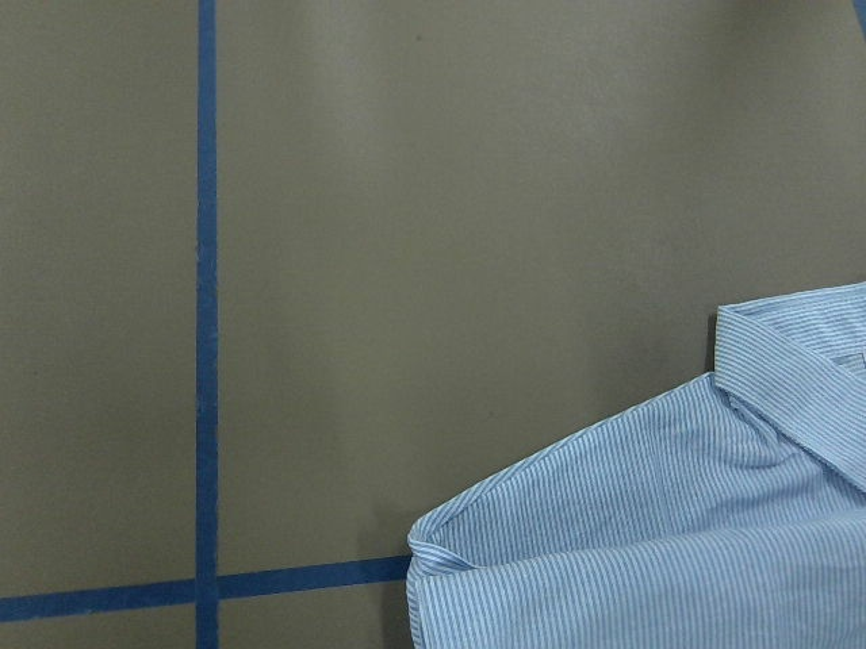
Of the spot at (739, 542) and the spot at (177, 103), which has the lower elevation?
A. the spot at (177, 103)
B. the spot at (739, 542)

A

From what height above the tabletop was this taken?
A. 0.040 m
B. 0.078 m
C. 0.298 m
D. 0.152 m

C

